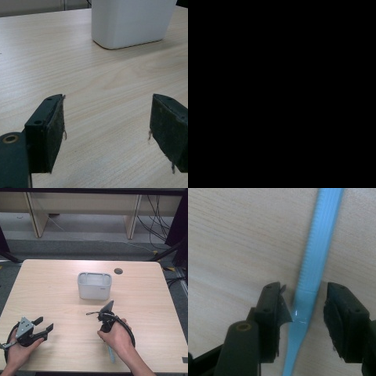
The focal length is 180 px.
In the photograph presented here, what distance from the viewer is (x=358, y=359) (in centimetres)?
6.9

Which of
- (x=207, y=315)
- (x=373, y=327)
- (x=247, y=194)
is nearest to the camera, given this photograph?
(x=373, y=327)

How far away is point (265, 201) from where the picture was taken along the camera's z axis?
103 millimetres

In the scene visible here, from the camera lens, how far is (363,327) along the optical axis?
2.59 inches

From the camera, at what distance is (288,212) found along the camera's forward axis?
10.3 centimetres

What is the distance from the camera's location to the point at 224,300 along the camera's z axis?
120 mm

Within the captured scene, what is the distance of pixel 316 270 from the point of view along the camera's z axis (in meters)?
0.108

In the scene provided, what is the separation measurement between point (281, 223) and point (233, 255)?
3.4 centimetres

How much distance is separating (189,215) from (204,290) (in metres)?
0.046

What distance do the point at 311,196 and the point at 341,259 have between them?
39mm

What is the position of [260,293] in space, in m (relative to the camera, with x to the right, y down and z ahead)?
(-0.014, 0.008, 0.117)

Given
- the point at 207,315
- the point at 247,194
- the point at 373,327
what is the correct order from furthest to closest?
1. the point at 207,315
2. the point at 247,194
3. the point at 373,327

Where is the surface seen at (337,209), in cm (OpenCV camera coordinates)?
(3.0, -4.0, 9.9)

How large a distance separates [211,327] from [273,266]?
0.200ft

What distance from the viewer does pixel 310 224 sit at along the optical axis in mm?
104

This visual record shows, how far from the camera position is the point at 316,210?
100 millimetres

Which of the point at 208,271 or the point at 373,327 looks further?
the point at 208,271

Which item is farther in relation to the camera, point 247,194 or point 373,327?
point 247,194

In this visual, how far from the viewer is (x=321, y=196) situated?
0.098 meters

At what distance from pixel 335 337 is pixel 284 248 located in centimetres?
5.8

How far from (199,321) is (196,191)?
8.1cm

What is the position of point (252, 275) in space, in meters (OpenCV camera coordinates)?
(-0.018, -0.004, 0.114)

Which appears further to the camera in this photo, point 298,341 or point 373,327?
point 298,341
